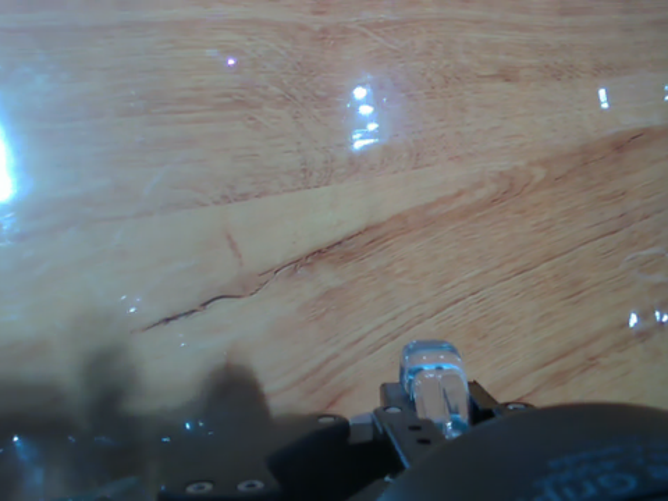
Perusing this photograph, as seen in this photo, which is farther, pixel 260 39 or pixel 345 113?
pixel 345 113

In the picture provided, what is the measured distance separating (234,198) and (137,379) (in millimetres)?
115

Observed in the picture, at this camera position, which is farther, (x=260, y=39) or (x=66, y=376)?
(x=260, y=39)

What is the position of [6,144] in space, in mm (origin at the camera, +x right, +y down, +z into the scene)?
(-159, -52, 306)

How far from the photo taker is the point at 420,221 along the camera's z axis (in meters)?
0.443

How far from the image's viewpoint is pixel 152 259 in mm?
342

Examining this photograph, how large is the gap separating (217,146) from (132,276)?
0.088 meters

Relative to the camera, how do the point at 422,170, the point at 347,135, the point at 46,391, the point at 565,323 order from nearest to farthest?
the point at 46,391 → the point at 347,135 → the point at 422,170 → the point at 565,323

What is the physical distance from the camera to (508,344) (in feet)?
1.606

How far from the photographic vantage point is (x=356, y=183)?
0.415 meters

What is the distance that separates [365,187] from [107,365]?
0.639ft

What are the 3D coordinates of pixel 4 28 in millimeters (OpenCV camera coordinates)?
(-160, -108, 306)

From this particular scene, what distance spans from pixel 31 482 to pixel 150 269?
0.120 metres

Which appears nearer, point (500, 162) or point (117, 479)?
point (117, 479)

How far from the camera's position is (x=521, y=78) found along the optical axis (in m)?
0.499

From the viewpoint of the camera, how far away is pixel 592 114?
0.545 meters

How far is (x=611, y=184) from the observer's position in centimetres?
55.8

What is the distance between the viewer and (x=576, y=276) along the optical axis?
53.3cm

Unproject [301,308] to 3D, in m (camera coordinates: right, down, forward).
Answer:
(-0.020, 0.036, 0.392)

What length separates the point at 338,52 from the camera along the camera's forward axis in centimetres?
40.8

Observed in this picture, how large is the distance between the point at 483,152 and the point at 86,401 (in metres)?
0.323

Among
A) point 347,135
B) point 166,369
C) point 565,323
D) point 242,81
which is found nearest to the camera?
point 166,369

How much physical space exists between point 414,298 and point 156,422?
19.1 centimetres
